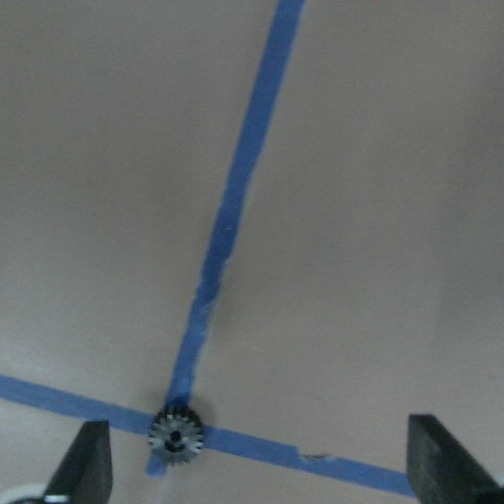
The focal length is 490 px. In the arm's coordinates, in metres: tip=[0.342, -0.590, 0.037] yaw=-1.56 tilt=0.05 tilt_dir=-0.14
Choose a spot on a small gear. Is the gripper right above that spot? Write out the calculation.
Small gear: at (176, 431)
Where the gripper would land: (248, 385)
Error right in the picture ~ -0.030 m
Error up in the picture ~ -0.018 m
Picture right, in the arm's axes = (cos(yaw), sin(yaw)) = (cos(-1.56), sin(-1.56)) = (0.011, -1.000)
Picture up, in the arm's axes = (-sin(yaw), cos(yaw)) = (1.000, 0.011)
Move = error right * picture right + error up * picture up = -0.030 * (0.011, -1.000) + (-0.018) * (1.000, 0.011) = (-0.018, 0.030) m
Target = tip + move = (0.342, -0.590) + (-0.018, 0.030) = (0.324, -0.560) m
Length of the move = sqrt((-0.018)**2 + 0.030**2) = 0.035 m
Lined up (within 0.02 m)? 0.035 >= 0.02, so no
